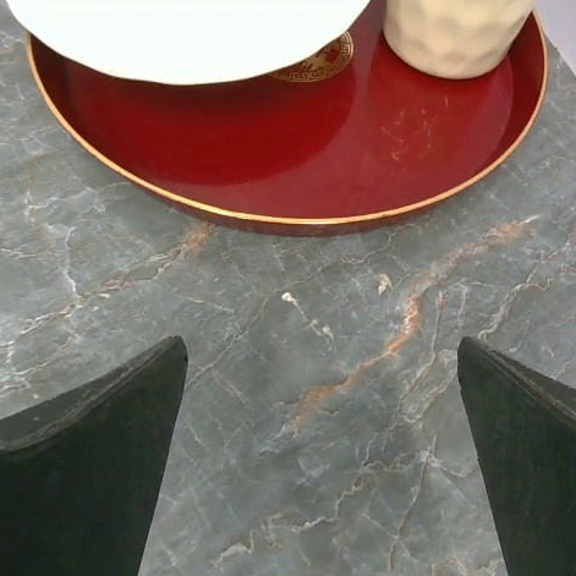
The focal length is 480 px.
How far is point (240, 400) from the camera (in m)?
0.21
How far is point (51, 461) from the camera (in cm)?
7.6
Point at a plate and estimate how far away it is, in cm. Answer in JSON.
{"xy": [174, 37], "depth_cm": 27.2}
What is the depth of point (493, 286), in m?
0.24
